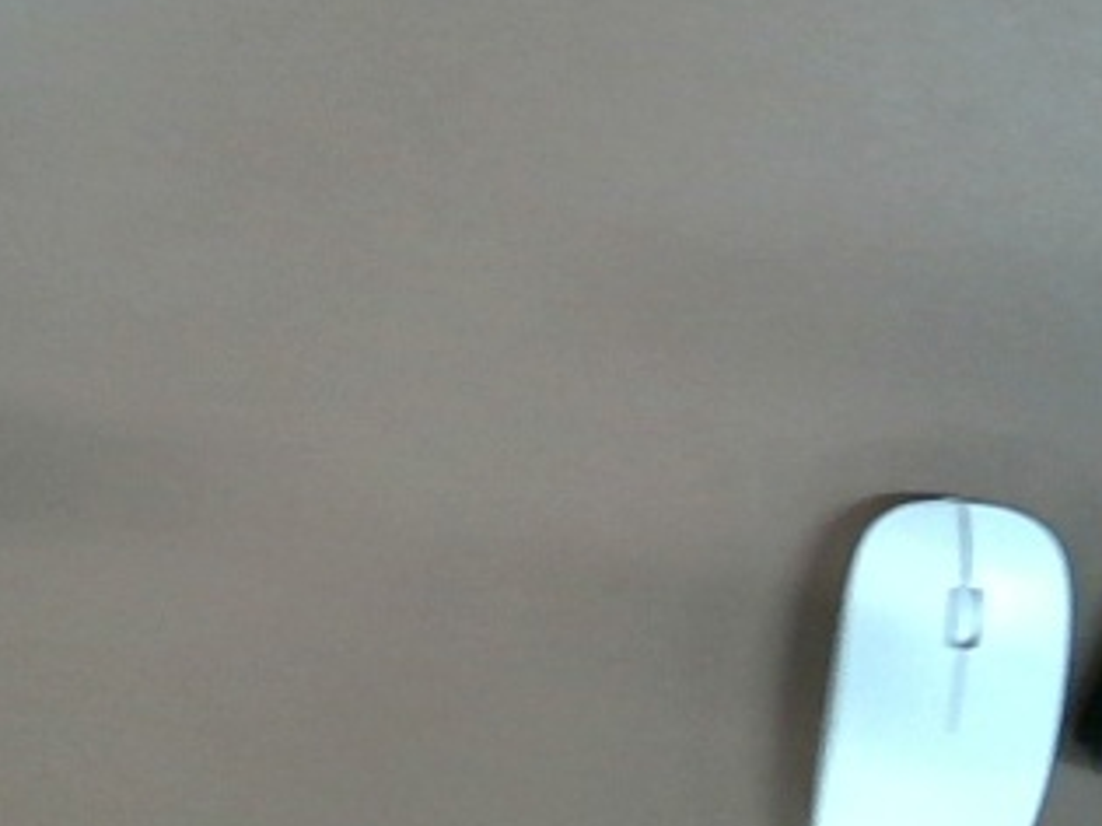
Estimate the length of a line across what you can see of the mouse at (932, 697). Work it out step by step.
Real span ≈ 5.9 cm
Edges: (829, 683), (1062, 715)
Span in pixels = √((1062 − 829)² + (715 − 683)²) = 235 px
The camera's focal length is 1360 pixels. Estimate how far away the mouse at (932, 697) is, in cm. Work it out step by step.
Distance = focal length × real span / span in pixels = 1360 × 5.9 / 235 = 34.1 cm
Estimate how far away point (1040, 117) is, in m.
0.333
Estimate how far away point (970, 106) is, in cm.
33.3
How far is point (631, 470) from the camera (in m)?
0.356
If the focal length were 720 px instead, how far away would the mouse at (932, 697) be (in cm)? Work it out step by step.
Distance = focal length × real span / span in pixels = 720 × 5.9 / 235 = 18.1 cm
